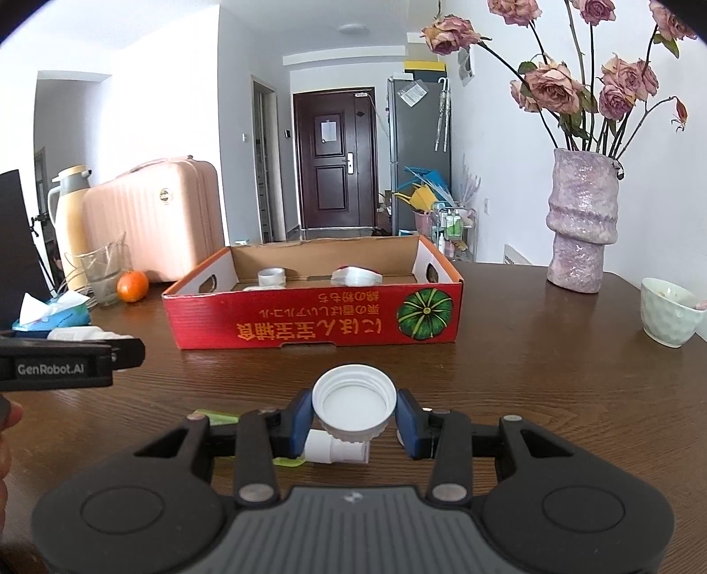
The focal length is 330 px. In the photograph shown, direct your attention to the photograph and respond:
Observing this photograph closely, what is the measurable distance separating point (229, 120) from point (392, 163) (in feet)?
5.193

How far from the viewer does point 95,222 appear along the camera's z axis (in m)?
0.508

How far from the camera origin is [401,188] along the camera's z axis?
107.33 inches

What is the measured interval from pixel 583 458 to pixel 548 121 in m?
1.225

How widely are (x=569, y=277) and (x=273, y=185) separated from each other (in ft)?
12.874

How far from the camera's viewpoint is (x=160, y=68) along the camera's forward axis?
1987 millimetres

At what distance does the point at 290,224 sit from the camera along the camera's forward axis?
444.8 cm

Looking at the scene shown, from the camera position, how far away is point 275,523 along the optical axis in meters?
0.047

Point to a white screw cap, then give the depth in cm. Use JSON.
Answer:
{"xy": [352, 402], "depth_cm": 14.1}

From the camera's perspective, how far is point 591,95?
0.306 meters

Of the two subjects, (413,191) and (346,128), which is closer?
(413,191)

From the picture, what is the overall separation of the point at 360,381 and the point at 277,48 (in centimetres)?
476.5

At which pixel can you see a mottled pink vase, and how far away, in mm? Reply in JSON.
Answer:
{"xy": [581, 221], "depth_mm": 418}

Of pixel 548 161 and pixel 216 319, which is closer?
pixel 216 319

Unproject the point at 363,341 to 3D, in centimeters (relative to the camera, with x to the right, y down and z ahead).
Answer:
(0.9, 2.4, 35.0)

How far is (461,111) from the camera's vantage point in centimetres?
205.5

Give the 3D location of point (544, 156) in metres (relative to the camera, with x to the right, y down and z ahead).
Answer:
(0.681, -0.585, 0.935)

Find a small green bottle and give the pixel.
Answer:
(217, 417)

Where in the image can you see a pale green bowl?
(667, 311)

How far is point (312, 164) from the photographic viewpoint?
441.6 cm

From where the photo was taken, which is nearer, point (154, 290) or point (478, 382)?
point (478, 382)
